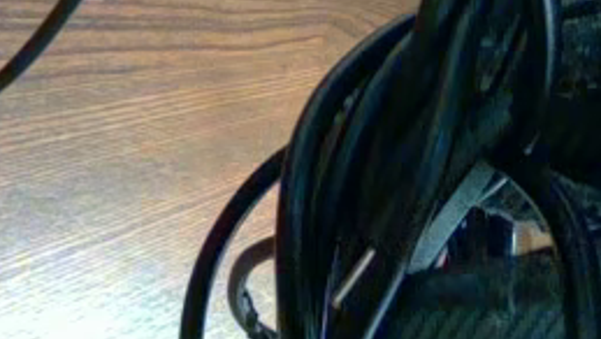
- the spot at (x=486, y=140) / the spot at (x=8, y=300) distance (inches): 8.9
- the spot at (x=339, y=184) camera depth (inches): 3.7
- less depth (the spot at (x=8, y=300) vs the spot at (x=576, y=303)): spot at (x=576, y=303)
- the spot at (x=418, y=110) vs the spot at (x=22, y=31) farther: spot at (x=22, y=31)
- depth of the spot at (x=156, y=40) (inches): 13.9
